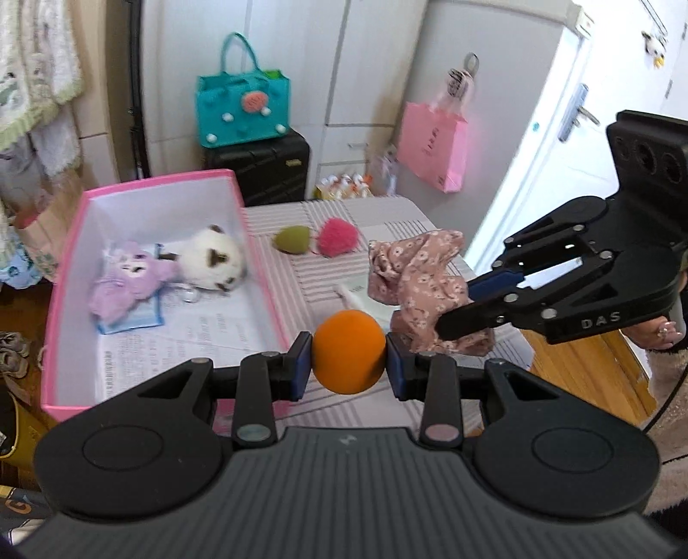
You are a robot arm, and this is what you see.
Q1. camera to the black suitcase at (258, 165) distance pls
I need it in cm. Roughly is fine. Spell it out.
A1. ninety-six centimetres

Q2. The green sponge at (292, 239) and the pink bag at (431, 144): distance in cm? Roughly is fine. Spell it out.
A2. eighty-four centimetres

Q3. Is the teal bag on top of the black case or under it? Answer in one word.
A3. Top

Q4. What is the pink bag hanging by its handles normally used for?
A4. It is normally used for carrying shopping, gifts or other small items.

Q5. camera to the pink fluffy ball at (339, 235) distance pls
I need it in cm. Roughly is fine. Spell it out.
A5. forty-five centimetres

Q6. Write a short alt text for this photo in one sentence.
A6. A black gripper holds an orange ball near a striped tabletop and a pink-rimmed box of soft toys, while a second gripper holds a floral cloth.

